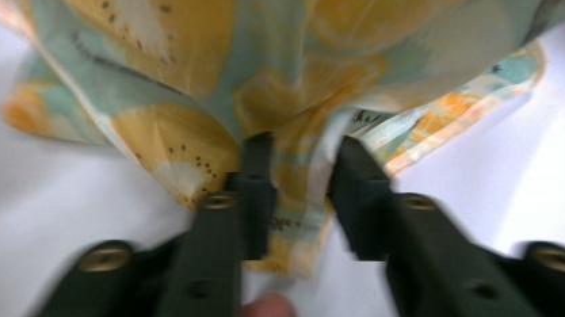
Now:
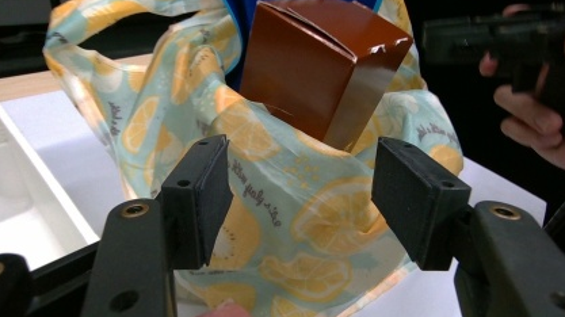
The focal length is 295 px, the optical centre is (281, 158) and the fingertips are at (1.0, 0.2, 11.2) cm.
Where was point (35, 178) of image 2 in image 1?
out of view
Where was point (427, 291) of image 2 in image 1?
[506, 142]
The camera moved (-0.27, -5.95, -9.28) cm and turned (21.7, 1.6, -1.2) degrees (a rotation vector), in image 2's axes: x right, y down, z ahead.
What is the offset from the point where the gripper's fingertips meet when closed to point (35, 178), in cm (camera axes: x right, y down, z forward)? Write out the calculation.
In image 1: out of view, so can't triangulate
Estimated depth ≈ 18.1 cm
Right of the camera ≈ -15.3 cm
Down from the camera ≈ 1.2 cm
Offset = (right, down, depth) - fingertips = (-15.3, 1.2, 18.1) - (1.0, 0.2, 11.2) = (-16.3, 1.0, 6.9) cm
Between the fingers? no
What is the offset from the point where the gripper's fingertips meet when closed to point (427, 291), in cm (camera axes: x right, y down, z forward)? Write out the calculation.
In image 1: (506, 142)
Lens distortion: small
Without the rotation = (506, 142) rotated by (-21.7, -1.6, 1.2) degrees = (504, 261)
Shift in x = 504 - 427 = 77 px
Pixels from centre = 504 - 281 = 223 px
Depth = (focal length * move right - pixels from centre * move ahead) / shift = (295 * (-0.27) - 223 * (-9.28)) / 77 = (-79.65 - (-2069.44)) / 77 = 1989.79 / 77 = 25.8 cm
Right of the camera ≈ 12.9 cm
Down from the camera ≈ 11.8 cm
Offset = (right, down, depth) - fingertips = (12.9, 11.8, 25.8) - (1.0, 0.2, 11.2) = (11.9, 11.6, 14.6) cm
Between the fingers? no
